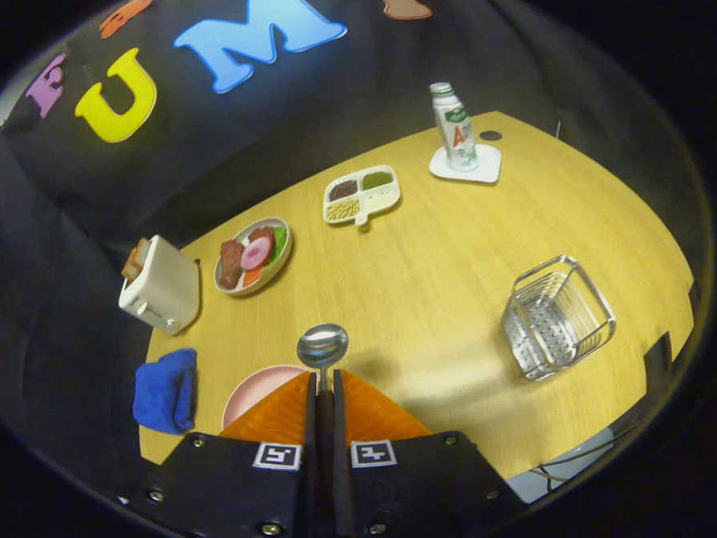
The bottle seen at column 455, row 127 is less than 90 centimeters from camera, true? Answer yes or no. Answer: yes
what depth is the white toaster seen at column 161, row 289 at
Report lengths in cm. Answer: 40.7 centimeters
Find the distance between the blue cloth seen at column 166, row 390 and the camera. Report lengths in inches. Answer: 11.6 inches
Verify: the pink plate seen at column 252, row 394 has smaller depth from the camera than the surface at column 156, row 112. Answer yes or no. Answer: yes
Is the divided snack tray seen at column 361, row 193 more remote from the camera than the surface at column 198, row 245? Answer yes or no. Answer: no
